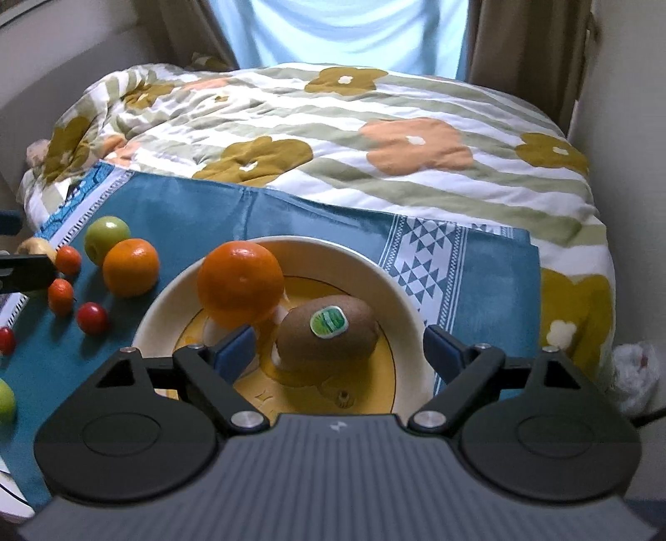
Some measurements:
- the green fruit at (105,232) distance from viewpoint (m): 0.246
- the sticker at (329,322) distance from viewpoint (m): 0.178
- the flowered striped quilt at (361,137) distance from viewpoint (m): 0.720
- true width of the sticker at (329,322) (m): 0.021
